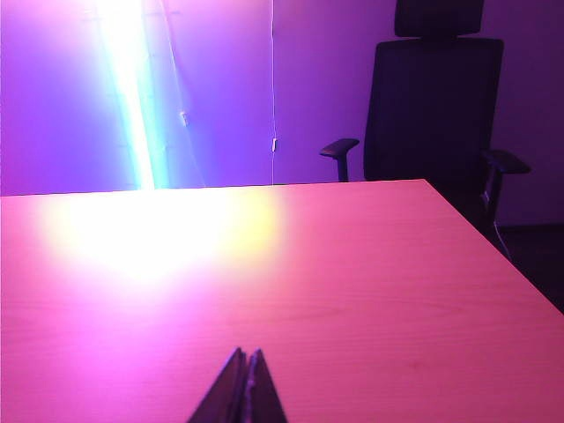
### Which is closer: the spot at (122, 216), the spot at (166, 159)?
The spot at (122, 216)

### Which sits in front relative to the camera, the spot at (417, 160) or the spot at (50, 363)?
The spot at (50, 363)

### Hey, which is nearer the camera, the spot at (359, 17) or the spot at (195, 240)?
The spot at (195, 240)

